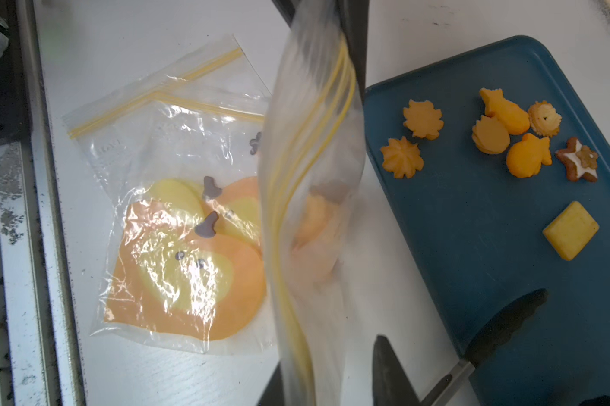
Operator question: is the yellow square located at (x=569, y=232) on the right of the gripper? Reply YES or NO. YES
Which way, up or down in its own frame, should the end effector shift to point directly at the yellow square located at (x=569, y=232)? down
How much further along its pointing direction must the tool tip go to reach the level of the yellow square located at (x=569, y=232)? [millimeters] 189
